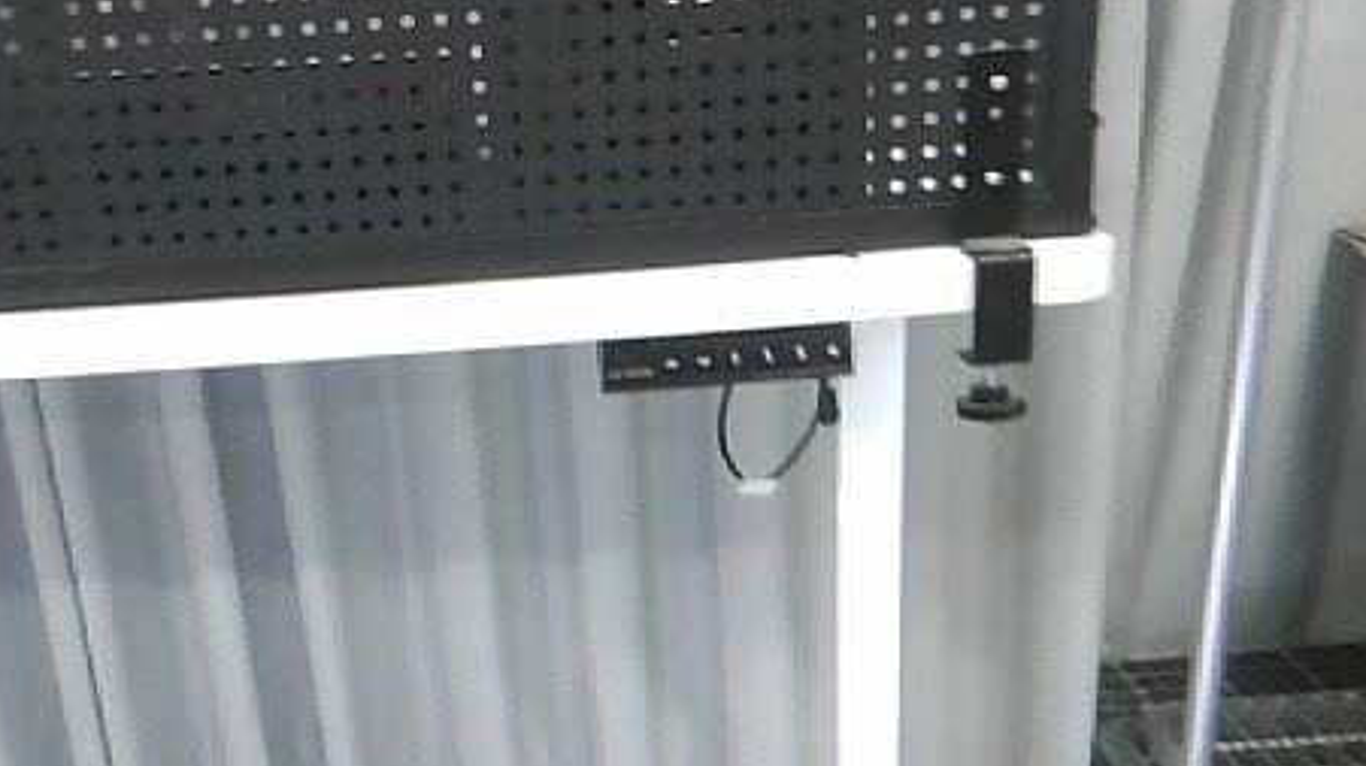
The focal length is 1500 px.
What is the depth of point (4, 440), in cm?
154.6
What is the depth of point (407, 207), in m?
0.767
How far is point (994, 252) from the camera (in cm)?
75.7
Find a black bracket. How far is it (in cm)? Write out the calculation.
Position in the image: (994, 74)
Edge pixels: (995, 419), (1001, 50)
Size in the image = √((1001 − 995)² + (419 − 50)²) = 369 px
Actual size ≈ 18.6 cm
Distance = focal length × actual size ÷ size in the image = 1500 × 18.6 ÷ 369 = 75.6 cm
